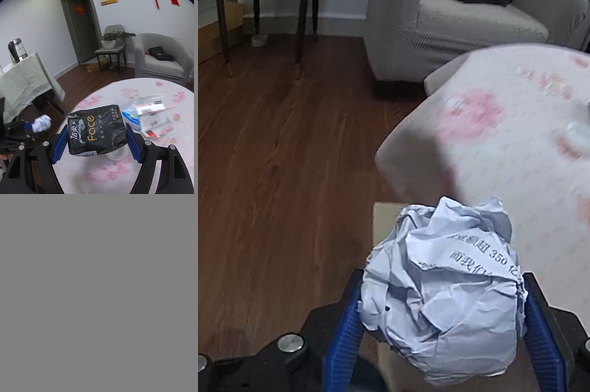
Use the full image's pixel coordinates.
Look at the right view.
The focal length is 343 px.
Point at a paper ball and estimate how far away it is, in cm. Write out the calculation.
Pixel: (441, 295)
Edges: (358, 311), (522, 275)
Size in the image = sqrt((522 - 358)**2 + (311 - 275)**2) = 168 px
Actual size ~ 5.0 cm
Distance = focal length * actual size / size in the image = 343 * 5.0 / 168 = 10.2 cm
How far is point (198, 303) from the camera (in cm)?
54.5
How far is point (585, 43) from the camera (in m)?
1.409
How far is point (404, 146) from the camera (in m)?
0.251
